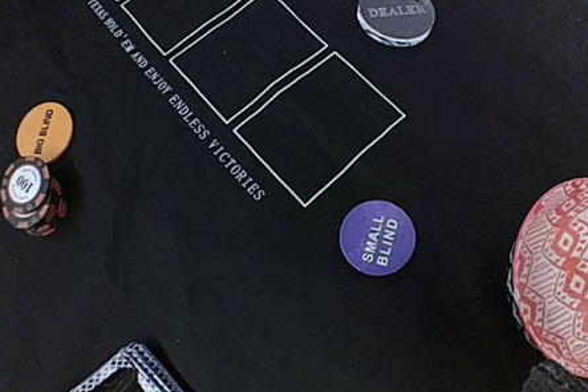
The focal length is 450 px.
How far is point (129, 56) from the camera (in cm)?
31.1
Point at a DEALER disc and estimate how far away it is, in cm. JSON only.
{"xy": [397, 15], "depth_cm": 33.1}
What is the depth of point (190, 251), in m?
0.265
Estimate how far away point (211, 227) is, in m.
0.272
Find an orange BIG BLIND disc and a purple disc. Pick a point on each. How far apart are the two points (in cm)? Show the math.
Orange BIG BLIND disc: at (45, 130), depth ≈ 28.2 cm
Purple disc: at (376, 233), depth ≈ 27.4 cm
Difference across the image ≈ 24.3 cm
Depth difference = 28.2 - 27.4 = 0.8 cm
Distance = √(difference across the image² + depth difference²) = √(24.3² + 0.8²) = 24.3 cm
